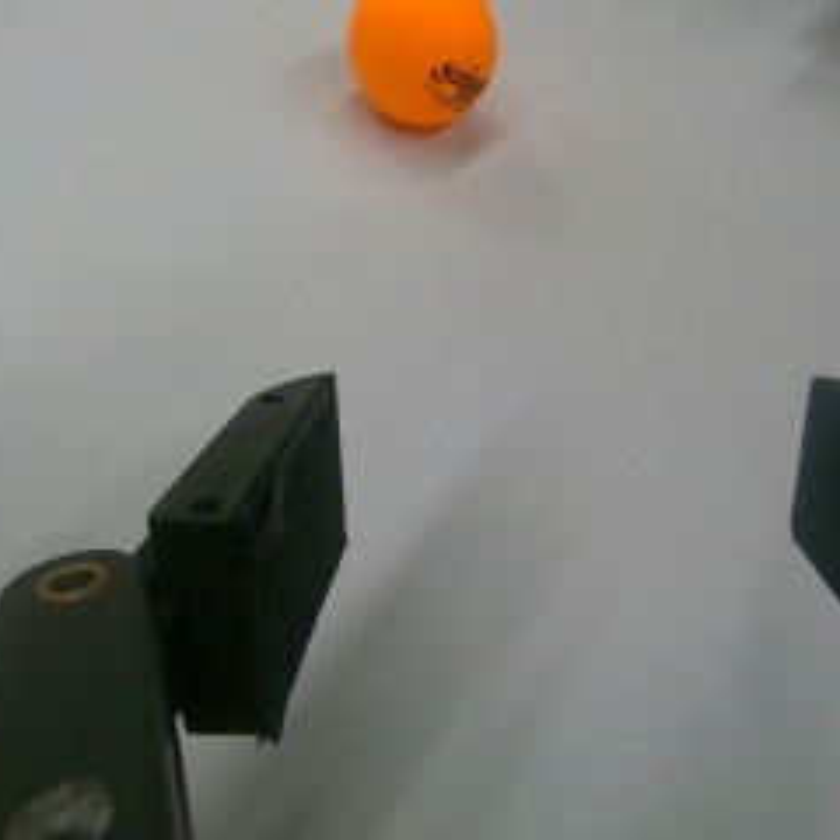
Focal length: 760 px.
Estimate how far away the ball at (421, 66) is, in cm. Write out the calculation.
Physical span ~ 3.8 cm
Opposite edges: (351, 66), (495, 66)
Span in pixels = 495 - 351 = 144 px
Distance from the camera = focal length * physical span / span in pixels = 760 * 3.8 / 144 = 20.1 cm
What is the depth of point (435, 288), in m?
0.185
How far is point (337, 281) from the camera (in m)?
0.179
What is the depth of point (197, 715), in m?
0.073
